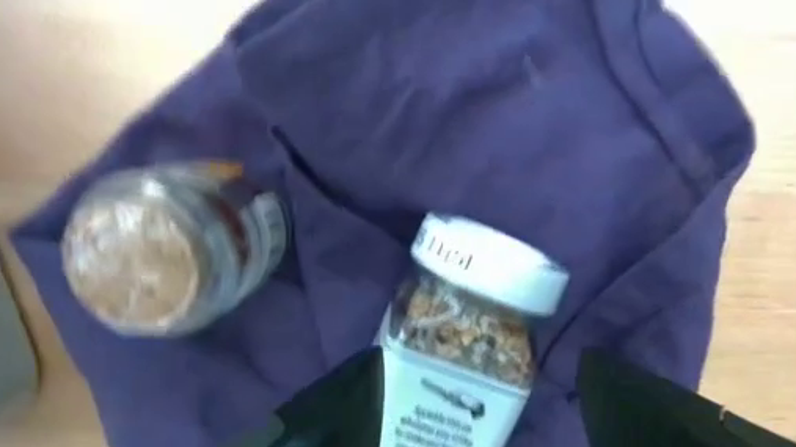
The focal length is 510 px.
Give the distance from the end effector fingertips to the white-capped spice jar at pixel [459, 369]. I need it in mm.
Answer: approximately 23 millimeters
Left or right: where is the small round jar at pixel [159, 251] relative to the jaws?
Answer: left
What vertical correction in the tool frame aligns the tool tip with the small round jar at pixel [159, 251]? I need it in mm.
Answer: up by 23 millimeters
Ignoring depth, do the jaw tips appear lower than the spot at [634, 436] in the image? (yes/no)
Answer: no
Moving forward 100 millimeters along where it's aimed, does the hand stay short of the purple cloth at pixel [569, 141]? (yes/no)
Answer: no
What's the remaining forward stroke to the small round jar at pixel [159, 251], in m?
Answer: approximately 0.011 meters
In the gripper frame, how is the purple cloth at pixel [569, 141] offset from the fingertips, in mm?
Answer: right by 27 millimeters; up by 42 millimeters; forward by 61 millimeters
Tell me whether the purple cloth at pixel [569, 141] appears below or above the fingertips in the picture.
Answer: above
